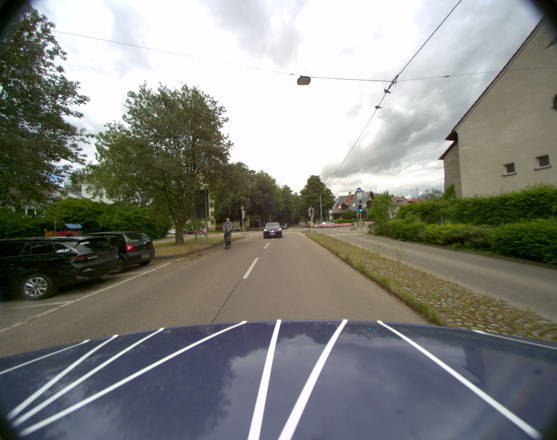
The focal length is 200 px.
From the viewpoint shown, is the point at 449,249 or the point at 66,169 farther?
the point at 449,249

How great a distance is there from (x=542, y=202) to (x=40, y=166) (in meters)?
18.7

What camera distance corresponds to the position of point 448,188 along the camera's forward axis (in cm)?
2056

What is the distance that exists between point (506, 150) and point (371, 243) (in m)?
13.5

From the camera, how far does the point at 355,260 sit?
738 centimetres

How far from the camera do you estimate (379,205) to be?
1581 cm

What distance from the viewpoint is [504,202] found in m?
10.2

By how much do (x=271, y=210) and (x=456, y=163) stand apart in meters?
41.8

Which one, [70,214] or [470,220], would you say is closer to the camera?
[470,220]

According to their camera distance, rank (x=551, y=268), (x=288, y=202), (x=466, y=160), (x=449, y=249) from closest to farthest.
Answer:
(x=551, y=268)
(x=449, y=249)
(x=466, y=160)
(x=288, y=202)

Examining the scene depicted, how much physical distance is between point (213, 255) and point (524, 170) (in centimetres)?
2260

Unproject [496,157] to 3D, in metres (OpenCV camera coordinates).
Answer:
(17.51, -5.21, 15.81)

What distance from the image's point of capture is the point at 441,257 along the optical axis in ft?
26.5

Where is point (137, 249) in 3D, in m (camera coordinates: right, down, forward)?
(-5.14, 1.01, 7.06)

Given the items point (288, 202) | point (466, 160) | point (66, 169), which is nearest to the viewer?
point (66, 169)

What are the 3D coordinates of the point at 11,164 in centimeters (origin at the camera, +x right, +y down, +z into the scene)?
(-793, -170, 579)

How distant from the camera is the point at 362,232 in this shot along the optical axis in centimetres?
2241

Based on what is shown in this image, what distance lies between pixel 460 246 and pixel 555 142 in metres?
12.8

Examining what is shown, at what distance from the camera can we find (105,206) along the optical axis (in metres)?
24.4

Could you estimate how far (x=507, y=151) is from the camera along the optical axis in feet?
49.9

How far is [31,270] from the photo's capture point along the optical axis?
438 cm

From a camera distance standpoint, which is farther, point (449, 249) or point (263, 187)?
point (263, 187)

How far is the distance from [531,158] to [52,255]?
2584 cm
